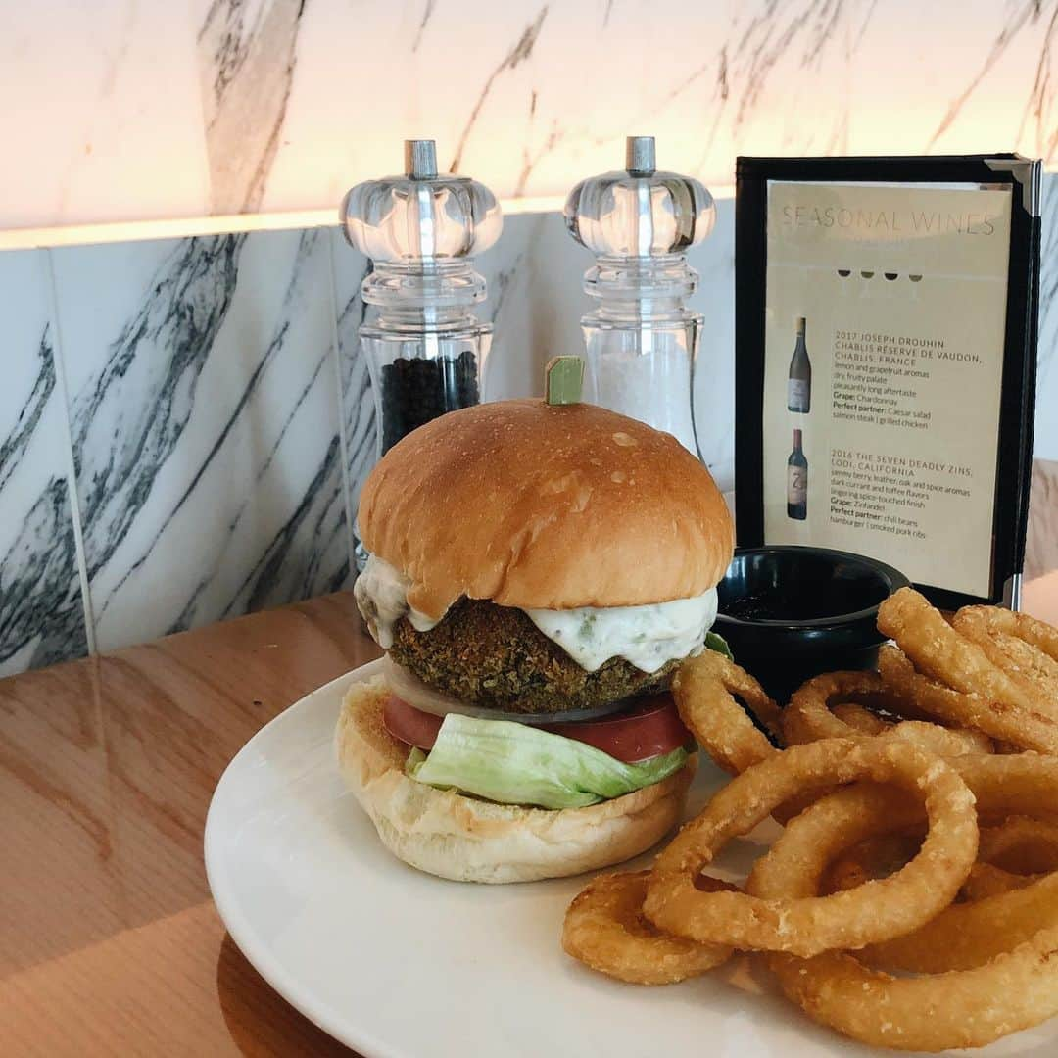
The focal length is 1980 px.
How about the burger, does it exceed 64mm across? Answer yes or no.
yes

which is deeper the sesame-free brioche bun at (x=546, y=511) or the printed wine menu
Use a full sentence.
In this photo, of the sesame-free brioche bun at (x=546, y=511) and the printed wine menu, the more distant one is the printed wine menu.

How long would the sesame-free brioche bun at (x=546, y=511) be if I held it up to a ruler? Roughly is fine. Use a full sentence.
Measured along its longest side, the sesame-free brioche bun at (x=546, y=511) is about 104mm.

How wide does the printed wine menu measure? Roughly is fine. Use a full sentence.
The physical width of the printed wine menu comes out to 104mm.

